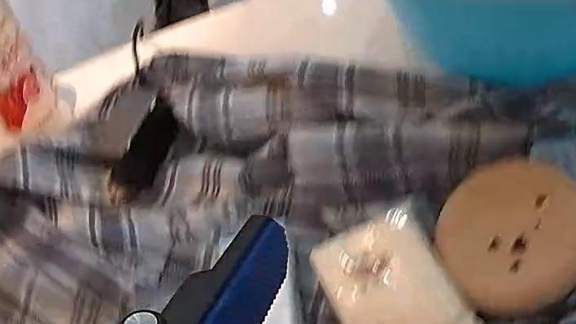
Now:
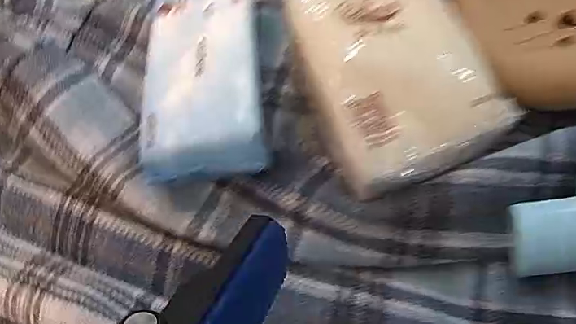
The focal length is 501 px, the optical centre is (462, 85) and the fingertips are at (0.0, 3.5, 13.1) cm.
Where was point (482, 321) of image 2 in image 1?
out of view
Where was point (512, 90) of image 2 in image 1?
[476, 308]
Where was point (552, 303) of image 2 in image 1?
out of view
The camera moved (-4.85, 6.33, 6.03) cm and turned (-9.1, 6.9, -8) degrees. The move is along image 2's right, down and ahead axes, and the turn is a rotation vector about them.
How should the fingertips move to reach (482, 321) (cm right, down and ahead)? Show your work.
Same point in image 1: out of view, so can't triangulate
Depth: about 13.8 cm
Right of the camera: about 0.6 cm
Down from the camera: about 7.0 cm
From the fingertips = (right, down, depth) - fingertips = (0.6, 7.0, 13.8) - (0.0, 3.5, 13.1) = (0.6, 3.5, 0.7) cm
Would closing now pinch that exact spot? no
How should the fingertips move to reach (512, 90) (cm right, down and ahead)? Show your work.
Same point in image 1: (476, 308)
Lens distortion: too large to triangulate
Depth: about 16.8 cm
Right of the camera = (x - centre x) * depth / focal length = (512 - 462) * 16.8 / 501 = 1.7 cm
Down from the camera = (y - centre y) * depth / focal length = (90 - 85) * 16.8 / 501 = 0.2 cm
From the fingertips = (right, down, depth) - fingertips = (1.7, 0.2, 16.8) - (0.0, 3.5, 13.1) = (1.7, -3.3, 3.7) cm
Would closing now pinch that exact spot? no
